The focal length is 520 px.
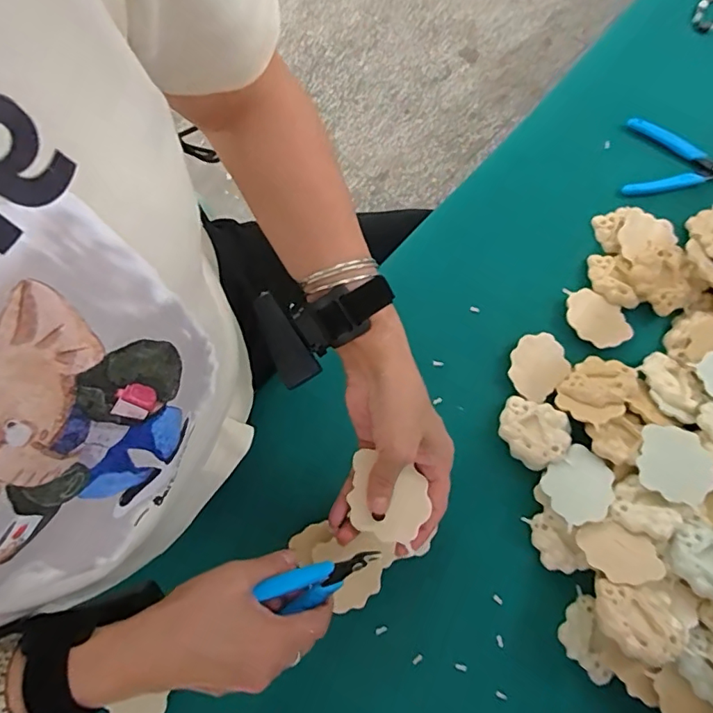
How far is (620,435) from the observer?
0.463m

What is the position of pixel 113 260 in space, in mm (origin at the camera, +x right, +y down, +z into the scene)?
(-82, -32, 175)

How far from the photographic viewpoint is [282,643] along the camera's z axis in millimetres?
311

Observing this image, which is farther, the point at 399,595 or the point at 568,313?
the point at 568,313

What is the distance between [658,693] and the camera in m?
0.405

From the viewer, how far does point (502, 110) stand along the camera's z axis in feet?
4.651

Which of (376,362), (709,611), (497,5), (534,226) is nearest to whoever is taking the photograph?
(376,362)

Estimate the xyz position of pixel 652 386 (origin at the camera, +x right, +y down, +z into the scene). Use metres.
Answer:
(0.276, 0.028, 0.480)

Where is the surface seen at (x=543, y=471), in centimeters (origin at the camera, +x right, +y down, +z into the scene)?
(17.1, 10.5, 47.2)

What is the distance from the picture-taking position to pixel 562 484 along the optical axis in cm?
45.4

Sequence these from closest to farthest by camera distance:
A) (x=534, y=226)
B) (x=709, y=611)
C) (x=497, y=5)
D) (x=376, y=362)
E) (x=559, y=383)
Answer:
1. (x=376, y=362)
2. (x=709, y=611)
3. (x=559, y=383)
4. (x=534, y=226)
5. (x=497, y=5)

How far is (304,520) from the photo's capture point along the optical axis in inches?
17.84

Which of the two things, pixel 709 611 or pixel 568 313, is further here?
pixel 568 313

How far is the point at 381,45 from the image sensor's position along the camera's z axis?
1.485 m

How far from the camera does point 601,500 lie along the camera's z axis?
17.45 inches

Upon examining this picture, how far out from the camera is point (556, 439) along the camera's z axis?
0.463 meters

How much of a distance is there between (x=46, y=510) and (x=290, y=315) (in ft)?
0.665

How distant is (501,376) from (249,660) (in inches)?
12.69

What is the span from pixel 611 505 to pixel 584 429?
67 millimetres

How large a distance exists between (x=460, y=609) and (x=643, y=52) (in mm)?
655

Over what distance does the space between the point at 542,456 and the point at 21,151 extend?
1.415ft

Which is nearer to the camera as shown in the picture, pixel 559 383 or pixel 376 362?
pixel 376 362

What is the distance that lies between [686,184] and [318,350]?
0.458 meters
